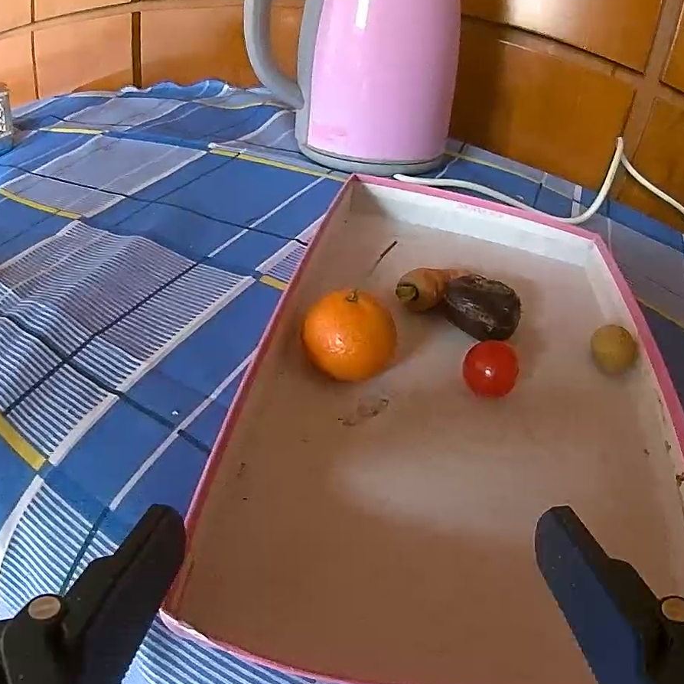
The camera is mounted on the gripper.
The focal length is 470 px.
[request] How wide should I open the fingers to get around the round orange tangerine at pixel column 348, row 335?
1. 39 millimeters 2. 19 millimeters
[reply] 1
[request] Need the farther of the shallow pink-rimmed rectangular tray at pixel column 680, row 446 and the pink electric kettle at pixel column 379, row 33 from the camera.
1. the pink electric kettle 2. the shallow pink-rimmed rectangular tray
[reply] 1
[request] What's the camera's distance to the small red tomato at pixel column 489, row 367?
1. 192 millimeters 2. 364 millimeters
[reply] 1
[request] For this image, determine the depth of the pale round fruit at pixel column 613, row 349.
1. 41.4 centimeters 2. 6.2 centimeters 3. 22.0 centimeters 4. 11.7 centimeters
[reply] 3
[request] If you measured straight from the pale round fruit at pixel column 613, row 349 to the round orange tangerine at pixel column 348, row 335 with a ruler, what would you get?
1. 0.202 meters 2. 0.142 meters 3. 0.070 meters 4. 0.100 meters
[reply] 2
